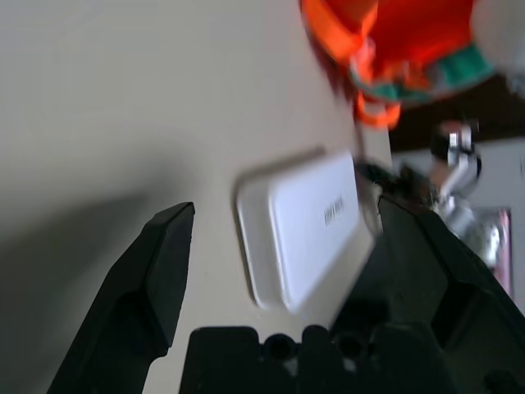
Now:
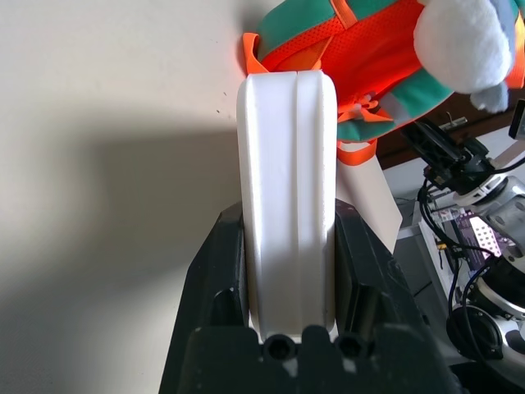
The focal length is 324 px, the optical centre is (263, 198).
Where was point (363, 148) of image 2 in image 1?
[382, 120]
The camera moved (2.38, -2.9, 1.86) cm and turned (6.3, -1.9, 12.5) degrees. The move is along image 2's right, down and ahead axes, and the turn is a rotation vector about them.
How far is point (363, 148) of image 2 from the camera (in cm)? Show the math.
Same point in image 1: (382, 120)
Lens distortion: small
Without the rotation = (382, 120) rotated by (-6.3, 1.9, -12.5) degrees = (375, 131)
Parallax in y = 131 - 148 = -17 px
Pixels from centre = 131 - 198 = -67 px
Depth = (focal length * move down - pixels from centre * move ahead) / parallax = (324 * (-2.9) - (-67) * 1.86) / (-17) = (-939.6 - (-124.62)) / (-17) = -814.98 / (-17) = 47.9 cm
